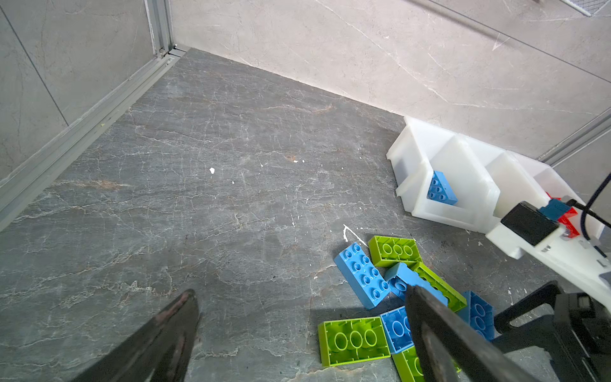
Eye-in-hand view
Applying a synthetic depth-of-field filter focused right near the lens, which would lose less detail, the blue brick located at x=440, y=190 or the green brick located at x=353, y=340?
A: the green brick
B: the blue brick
A
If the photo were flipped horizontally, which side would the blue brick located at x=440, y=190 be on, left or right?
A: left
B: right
A
